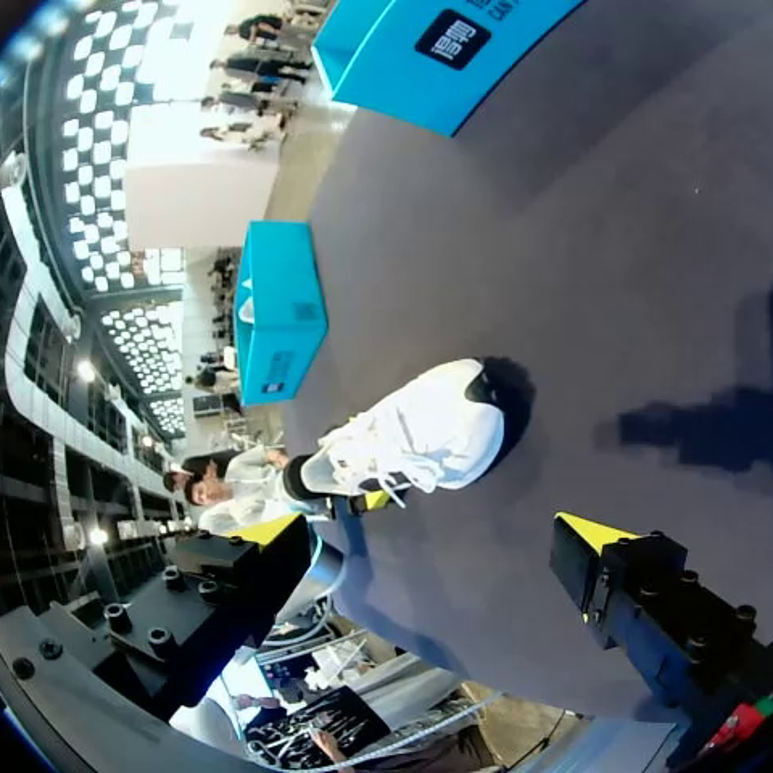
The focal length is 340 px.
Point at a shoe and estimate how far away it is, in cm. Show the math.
Location: (432, 435)
Opposite edges: (394, 393), (441, 487)
Span in pixels = sqrt((441 - 394)^2 + (487 - 393)^2) = 105 px
Actual span: about 9.0 cm
Depth = focal length * actual span / span in pixels = 340 * 9.0 / 105 = 29.1 cm
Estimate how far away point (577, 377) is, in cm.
23.2
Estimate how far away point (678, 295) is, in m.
0.162
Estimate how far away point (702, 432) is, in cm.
15.8
